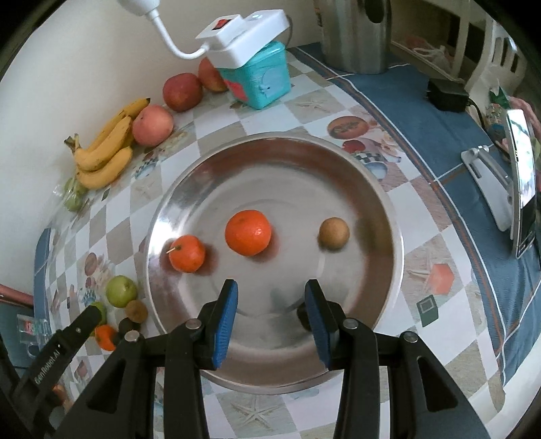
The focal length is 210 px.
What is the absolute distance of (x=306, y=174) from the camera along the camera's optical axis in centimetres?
19.5

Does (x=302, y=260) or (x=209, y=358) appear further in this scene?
(x=302, y=260)

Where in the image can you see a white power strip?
(243, 37)

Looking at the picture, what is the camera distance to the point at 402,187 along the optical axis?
171 mm

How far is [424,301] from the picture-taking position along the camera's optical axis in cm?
13.6

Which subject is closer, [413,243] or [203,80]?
[413,243]

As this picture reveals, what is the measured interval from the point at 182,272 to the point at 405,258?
20.5 cm

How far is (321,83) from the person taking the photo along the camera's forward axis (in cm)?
24.4

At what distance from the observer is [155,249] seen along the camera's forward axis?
0.619ft

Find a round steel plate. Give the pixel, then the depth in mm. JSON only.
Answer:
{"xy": [271, 159], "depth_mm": 202}

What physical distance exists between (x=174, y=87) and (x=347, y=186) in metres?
0.312

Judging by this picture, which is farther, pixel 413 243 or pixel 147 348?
pixel 413 243

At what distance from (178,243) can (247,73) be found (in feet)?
0.671

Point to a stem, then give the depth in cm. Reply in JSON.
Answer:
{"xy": [173, 248], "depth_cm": 17.6}

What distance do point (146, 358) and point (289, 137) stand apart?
196mm

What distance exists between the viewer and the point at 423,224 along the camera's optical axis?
0.155m

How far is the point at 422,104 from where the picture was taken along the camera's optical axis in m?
0.195

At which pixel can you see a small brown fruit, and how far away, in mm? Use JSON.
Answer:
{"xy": [334, 233], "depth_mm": 156}

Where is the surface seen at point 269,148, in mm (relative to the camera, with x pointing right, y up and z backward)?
(0, 83, -195)

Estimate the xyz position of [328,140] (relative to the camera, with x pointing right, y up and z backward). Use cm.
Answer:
(6.5, 10.1, -20.7)

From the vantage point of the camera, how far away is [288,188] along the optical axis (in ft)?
0.654

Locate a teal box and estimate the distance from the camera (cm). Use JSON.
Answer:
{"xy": [260, 81], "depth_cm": 20.7}
